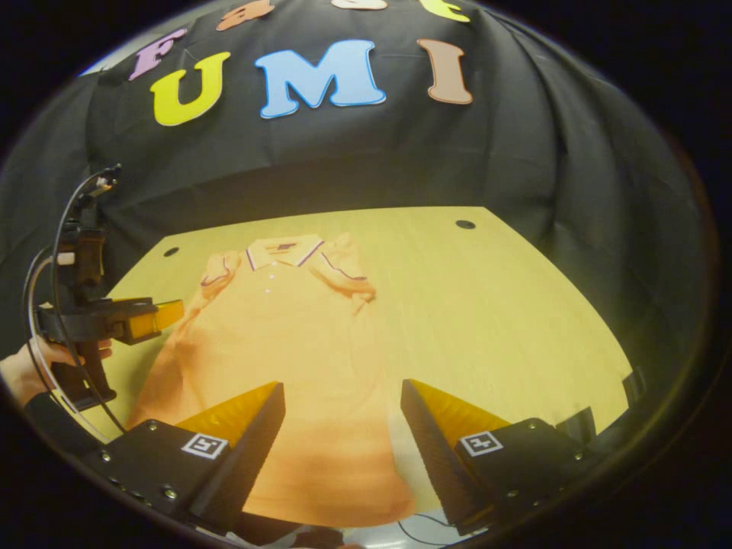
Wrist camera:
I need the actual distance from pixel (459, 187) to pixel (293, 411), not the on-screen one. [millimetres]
762 mm.
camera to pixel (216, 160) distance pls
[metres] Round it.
0.56 m.
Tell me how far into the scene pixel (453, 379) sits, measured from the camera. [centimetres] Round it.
26 cm.
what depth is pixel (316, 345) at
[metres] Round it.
0.31 m.
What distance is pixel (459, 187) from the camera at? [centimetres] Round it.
68 cm.
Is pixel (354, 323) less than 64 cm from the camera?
Yes.
